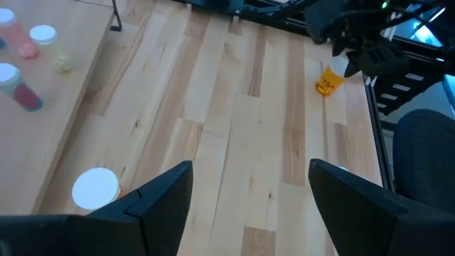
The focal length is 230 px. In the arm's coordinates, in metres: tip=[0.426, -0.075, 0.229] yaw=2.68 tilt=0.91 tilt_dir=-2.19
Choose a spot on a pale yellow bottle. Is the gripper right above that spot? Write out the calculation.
Pale yellow bottle: at (43, 33)
Spot straight below the gripper: (202, 234)
Gap right in the image ≈ -0.219 m
Gap up in the image ≈ 0.206 m
Image right, in the arm's axes = (cos(yaw), sin(yaw)) = (cos(2.68), sin(2.68)) = (-0.895, 0.445)
Image up, in the arm's axes = (-sin(yaw), cos(yaw)) = (-0.445, -0.895)
Move = gap right × image right + gap up × image up = -0.219 × (-0.895, 0.445) + 0.206 × (-0.445, -0.895) = (0.104, -0.282) m
Target = tip + move = (0.426, -0.075) + (0.104, -0.282) = (0.530, -0.357) m
Length of the move = √(0.104² + (-0.282)²) = 0.301 m
Lined up (within 0.02 m)? 0.301 ≥ 0.02, so no
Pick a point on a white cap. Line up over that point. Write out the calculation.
White cap: at (97, 185)
Spot straight below the gripper: (202, 234)
Gap right in the image ≈ -0.123 m
Gap up in the image ≈ 0.037 m
Image right, in the arm's axes = (cos(yaw), sin(yaw)) = (cos(2.68), sin(2.68)) = (-0.895, 0.445)
Image up, in the arm's axes = (-sin(yaw), cos(yaw)) = (-0.445, -0.895)
Move = gap right × image right + gap up × image up = -0.123 × (-0.895, 0.445) + 0.037 × (-0.445, -0.895) = (0.094, -0.088) m
Target = tip + move = (0.426, -0.075) + (0.094, -0.088) = (0.520, -0.163) m
Length of the move = √(0.094² + (-0.088)²) = 0.129 m
Lined up before moving (within 0.02 m)? 0.129 ≥ 0.02, so no
